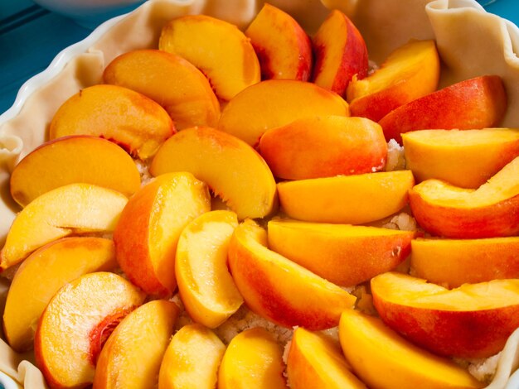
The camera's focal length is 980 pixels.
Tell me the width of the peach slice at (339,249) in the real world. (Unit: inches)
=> 1.1 inches
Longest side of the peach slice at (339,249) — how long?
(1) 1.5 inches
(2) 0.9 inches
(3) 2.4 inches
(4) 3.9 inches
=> 3
